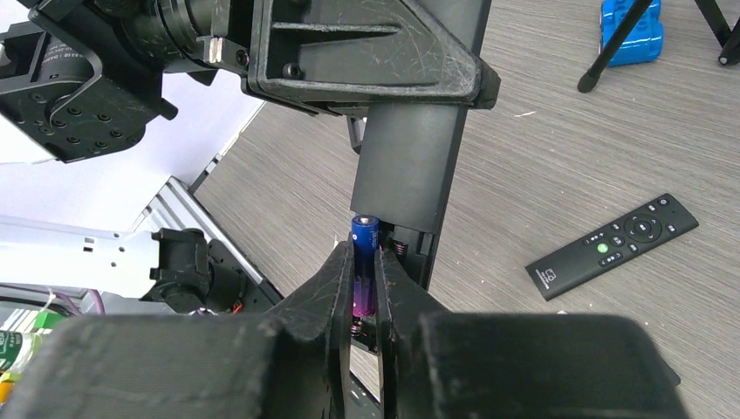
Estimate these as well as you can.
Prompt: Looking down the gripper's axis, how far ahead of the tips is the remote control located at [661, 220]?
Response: 0.134 metres.

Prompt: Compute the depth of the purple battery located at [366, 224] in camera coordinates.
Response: 0.136 metres.

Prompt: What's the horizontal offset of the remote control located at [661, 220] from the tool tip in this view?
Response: 0.273 metres right.

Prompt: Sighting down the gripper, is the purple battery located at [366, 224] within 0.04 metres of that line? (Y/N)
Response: Y.

